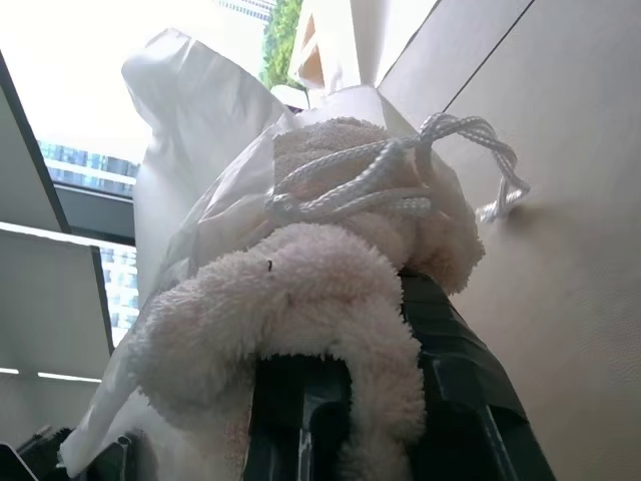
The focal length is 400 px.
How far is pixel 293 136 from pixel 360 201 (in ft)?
0.091

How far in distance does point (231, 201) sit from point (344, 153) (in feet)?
0.107

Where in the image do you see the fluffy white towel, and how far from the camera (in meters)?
(331, 291), 0.056 meters

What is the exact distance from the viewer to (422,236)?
0.081 m

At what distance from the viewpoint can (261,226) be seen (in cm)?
8.0

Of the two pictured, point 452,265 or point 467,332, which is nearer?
point 467,332

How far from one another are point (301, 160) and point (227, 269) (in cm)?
3.1

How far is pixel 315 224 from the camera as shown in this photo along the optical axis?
0.219 feet

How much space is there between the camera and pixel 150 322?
6.0 centimetres

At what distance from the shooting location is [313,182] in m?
0.074

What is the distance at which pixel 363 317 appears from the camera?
5.5 centimetres

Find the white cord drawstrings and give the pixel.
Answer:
(369,179)

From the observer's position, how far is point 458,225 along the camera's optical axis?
85 millimetres

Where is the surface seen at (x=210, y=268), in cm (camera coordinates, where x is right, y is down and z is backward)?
(-1.7, 0.4, -6.2)

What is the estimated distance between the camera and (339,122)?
0.290 ft

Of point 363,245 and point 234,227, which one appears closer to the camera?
point 363,245

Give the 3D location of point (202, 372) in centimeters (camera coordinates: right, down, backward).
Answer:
(-1.6, 1.9, -5.7)

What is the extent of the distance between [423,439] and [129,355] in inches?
1.78
